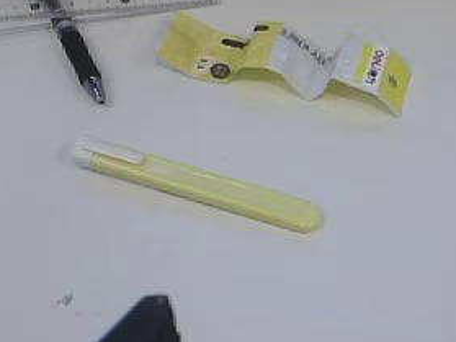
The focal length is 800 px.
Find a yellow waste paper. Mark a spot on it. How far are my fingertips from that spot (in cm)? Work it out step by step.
Where the fingertips would meet: pixel (332, 315), depth ≈ 12.1 cm
Yellow waste paper: pixel (200, 51), depth ≈ 45.7 cm
Forward = object depth - fingertip depth = 45.7 - 12.1 = 33.6 cm
Right of the fingertips ≈ -7.8 cm
Down from the fingertips ≈ -8.0 cm
Total distance = √(forward² + right² + down²) = √(33.6² + (-7.8)² + (-8.0)²) = 35.4 cm
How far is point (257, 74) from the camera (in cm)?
45.0
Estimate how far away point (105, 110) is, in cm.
43.0
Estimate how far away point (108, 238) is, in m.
0.381
